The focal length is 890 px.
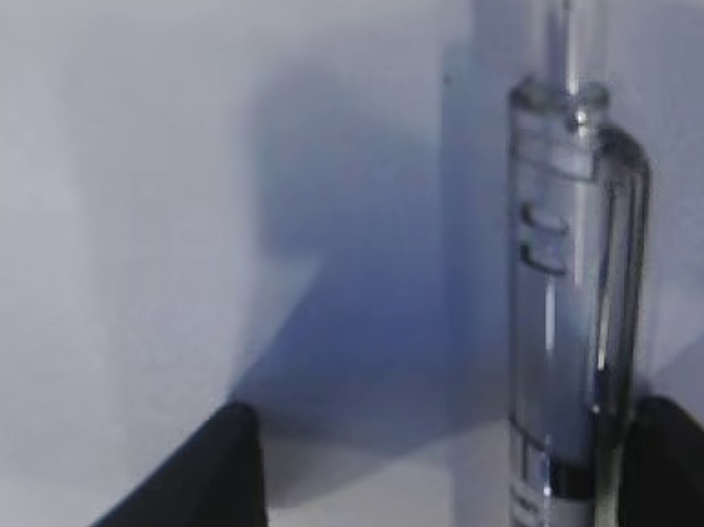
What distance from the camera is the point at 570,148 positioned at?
0.315 ft

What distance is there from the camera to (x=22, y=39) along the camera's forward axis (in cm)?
10.1

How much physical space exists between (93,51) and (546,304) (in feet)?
0.190

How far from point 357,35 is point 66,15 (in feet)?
0.101

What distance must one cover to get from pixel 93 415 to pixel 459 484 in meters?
0.050

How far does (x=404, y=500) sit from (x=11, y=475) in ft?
0.178

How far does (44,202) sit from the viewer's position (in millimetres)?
110

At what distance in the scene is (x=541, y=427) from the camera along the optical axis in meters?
0.110

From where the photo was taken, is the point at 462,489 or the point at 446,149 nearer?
the point at 446,149

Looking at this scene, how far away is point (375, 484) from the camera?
126mm

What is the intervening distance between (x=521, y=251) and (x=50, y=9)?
58 mm

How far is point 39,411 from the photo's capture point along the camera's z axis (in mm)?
125

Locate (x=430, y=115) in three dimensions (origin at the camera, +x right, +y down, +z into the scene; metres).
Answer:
(0.009, -0.017, 0.100)

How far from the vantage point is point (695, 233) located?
10.3cm

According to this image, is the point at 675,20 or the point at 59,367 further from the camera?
the point at 59,367

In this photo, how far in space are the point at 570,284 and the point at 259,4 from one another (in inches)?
1.82

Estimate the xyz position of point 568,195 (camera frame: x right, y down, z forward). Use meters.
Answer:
(0.024, -0.008, 0.097)

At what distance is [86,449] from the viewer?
0.127m

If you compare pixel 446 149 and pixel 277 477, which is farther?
pixel 277 477

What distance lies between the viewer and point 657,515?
100 mm

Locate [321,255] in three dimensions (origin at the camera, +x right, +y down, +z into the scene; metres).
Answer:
(-0.004, -0.001, 0.110)
